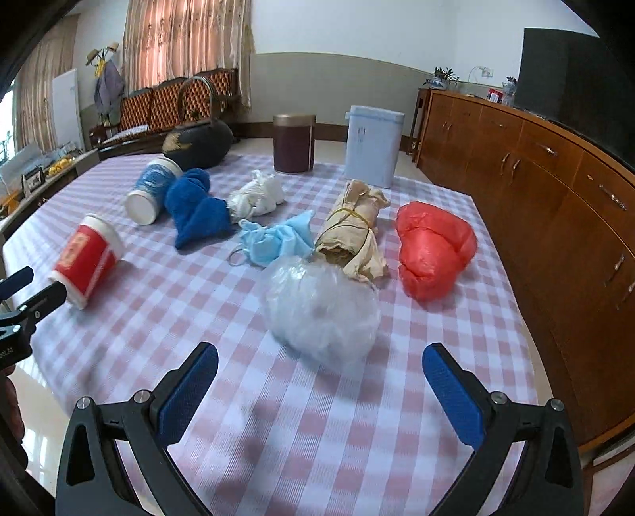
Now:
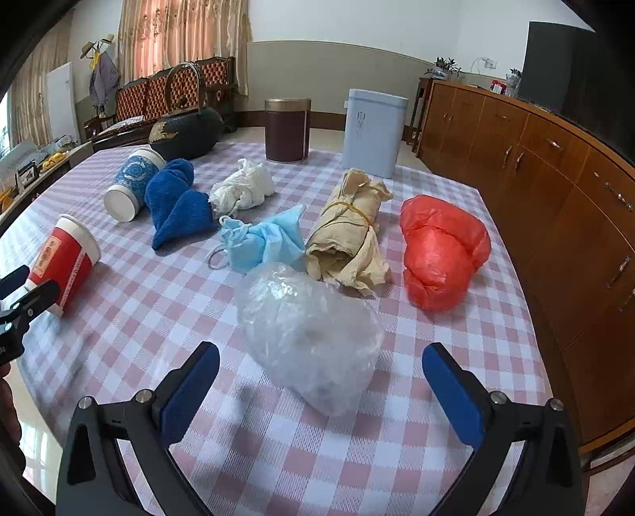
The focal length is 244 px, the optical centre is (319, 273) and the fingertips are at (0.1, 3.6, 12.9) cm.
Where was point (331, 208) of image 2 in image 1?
[336, 214]
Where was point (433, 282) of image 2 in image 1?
[424, 273]
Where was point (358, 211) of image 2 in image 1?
[360, 216]
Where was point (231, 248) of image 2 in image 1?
[253, 245]
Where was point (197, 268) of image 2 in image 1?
[218, 265]
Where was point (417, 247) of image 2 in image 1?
[410, 245]
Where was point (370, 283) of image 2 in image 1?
[371, 276]
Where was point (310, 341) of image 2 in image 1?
[322, 315]
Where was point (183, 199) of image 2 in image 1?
[203, 204]
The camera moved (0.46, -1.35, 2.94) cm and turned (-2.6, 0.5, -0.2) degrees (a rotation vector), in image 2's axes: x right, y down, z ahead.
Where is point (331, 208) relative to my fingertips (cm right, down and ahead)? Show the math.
In image 1: (336, 214)
Lens distortion: small
Corrected for the turn = (336, 214) rotated by (2.6, -0.5, 0.2) degrees = (334, 202)
Shift in y = 202 - 208 = -6 px, too small to triangulate
Depth ≈ 19.9 cm
Right of the camera = (x - centre x) × depth / focal length = (331 - 319) × 19.9 / 244 = 1.0 cm
Down from the camera = (y - centre y) × depth / focal length = (208 - 273) × 19.9 / 244 = -5.3 cm
Offset = (right, down, depth) - fingertips = (1.0, -5.3, 19.9) - (0.1, 3.6, 12.9) = (0.9, -8.9, 7.0) cm
Would closing now pinch that exact spot? no
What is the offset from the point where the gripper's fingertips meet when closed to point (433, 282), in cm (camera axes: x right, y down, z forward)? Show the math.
In image 1: (424, 273)
Lens distortion: small
Corrected for the turn = (424, 273) rotated by (2.6, -0.5, 0.2) degrees = (422, 262)
Shift in y = 262 - 282 = -20 px
Pixels from centre = 262 - 273 = -11 px
Depth = (focal length × move down - pixels from centre × move ahead) / shift = (244 × (-1.35) - (-11) × 2.94) / (-20) = (-329.4 - (-32.34)) / (-20) = -297.06 / (-20) = 14.9 cm
Right of the camera ≈ 7.6 cm
Down from the camera ≈ 0.6 cm
Offset = (right, down, depth) - fingertips = (7.6, 0.6, 14.9) - (0.1, 3.6, 12.9) = (7.5, -3.0, 2.0) cm
Would closing now pinch that exact spot? no
